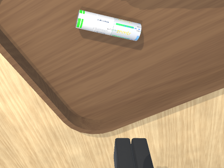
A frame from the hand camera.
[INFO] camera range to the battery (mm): 226
